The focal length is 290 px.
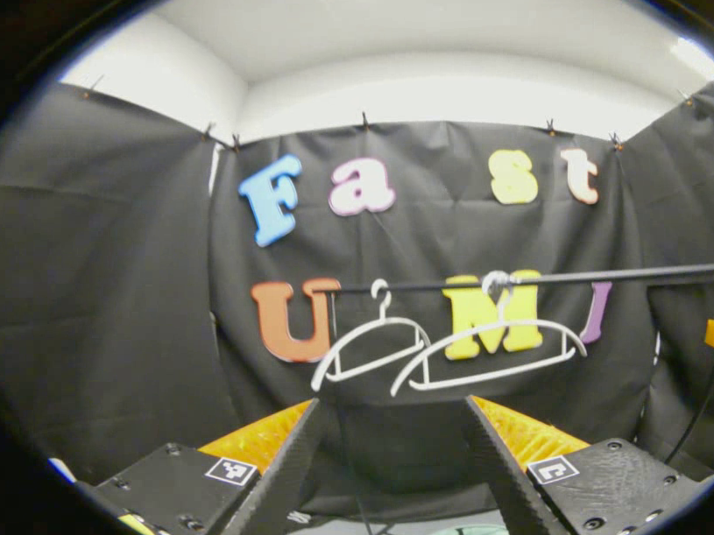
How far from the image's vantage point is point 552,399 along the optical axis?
735mm

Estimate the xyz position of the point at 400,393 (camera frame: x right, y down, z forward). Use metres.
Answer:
(0.126, 0.443, 0.780)

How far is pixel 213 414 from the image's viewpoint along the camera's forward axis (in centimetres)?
72.9

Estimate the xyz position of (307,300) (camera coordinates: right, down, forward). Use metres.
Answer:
(-0.161, 0.119, 0.881)

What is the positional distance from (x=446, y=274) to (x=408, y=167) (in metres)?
0.43

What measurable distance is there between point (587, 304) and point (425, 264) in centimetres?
61.2

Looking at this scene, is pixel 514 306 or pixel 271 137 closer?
pixel 514 306

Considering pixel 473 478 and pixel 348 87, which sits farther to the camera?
pixel 348 87

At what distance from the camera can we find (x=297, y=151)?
3.068 feet

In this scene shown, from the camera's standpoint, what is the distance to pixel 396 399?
2.557ft

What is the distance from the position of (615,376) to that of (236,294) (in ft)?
4.75

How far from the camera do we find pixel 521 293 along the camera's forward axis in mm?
783

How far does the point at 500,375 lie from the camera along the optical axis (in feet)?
2.47

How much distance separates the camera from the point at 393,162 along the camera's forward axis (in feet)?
2.95

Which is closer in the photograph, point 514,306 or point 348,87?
point 514,306

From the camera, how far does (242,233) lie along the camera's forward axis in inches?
36.97

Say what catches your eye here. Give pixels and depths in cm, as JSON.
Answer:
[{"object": "black rail", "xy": [582, 277], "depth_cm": 30.7}]

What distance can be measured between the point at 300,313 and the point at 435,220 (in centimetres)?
55.3
